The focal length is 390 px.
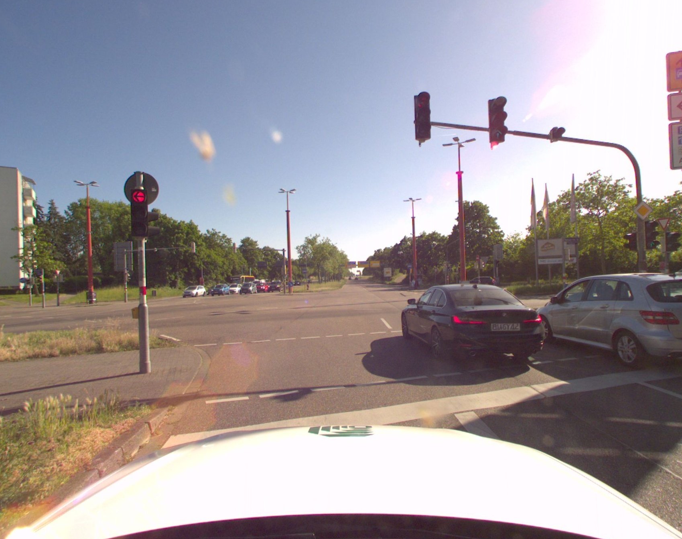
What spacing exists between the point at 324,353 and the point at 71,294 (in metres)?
60.1

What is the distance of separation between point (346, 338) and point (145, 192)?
6091 mm

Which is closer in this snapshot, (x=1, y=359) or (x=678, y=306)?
(x=678, y=306)

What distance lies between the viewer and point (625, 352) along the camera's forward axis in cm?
668

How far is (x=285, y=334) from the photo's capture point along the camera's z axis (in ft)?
37.7

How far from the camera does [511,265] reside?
67.8 m

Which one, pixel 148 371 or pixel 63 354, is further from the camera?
pixel 63 354

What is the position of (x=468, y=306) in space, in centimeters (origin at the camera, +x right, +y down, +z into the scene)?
(223, 64, 683)

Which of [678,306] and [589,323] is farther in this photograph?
[589,323]

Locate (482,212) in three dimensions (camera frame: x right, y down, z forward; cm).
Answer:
(2321, -904, 6438)

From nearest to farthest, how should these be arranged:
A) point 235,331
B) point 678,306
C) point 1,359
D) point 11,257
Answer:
point 678,306 → point 1,359 → point 235,331 → point 11,257

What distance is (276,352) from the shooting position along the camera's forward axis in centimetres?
847

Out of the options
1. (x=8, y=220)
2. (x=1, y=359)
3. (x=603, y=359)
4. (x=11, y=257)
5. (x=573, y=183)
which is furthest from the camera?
(x=8, y=220)

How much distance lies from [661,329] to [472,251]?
59.1 metres

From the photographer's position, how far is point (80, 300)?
156 feet

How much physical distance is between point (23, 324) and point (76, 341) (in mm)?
11624

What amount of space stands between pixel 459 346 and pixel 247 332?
7.32 meters

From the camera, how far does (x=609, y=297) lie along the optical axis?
25.2 ft

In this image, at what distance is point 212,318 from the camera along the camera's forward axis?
1693 cm

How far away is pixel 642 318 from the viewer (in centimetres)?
639

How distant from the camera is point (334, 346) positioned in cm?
914

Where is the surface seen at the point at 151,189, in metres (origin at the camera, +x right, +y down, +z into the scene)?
(-3.42, -1.42, 6.99)

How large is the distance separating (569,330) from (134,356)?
30.9ft
